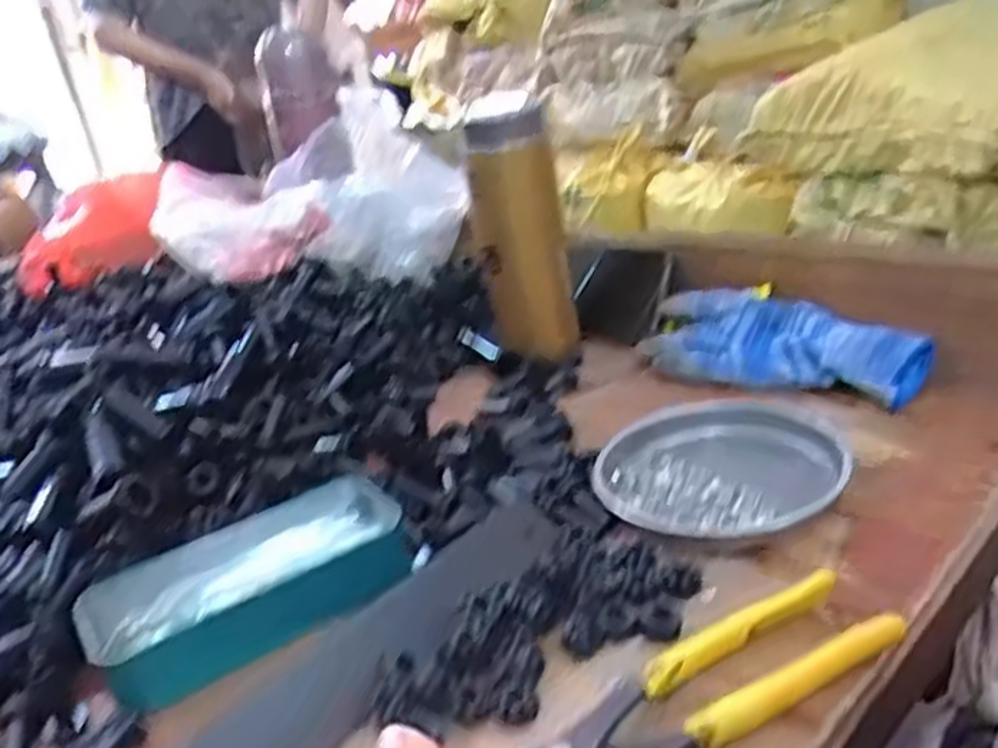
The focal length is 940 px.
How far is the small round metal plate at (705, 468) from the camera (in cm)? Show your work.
Opposite edges: (592, 468), (853, 468)
Actual size ~ 14.2 cm
Size in the image = 853 - 592 = 261 px
Distance = focal length * actual size / size in the image = 940 * 14.2 / 261 = 51.1 cm
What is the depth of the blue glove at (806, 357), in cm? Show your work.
Opposite edges: (639, 343), (923, 385)
Actual size ~ 18.9 cm
Size in the image = sqrt((923 - 639)**2 + (385 - 343)**2) = 287 px
Distance = focal length * actual size / size in the image = 940 * 18.9 / 287 = 61.9 cm
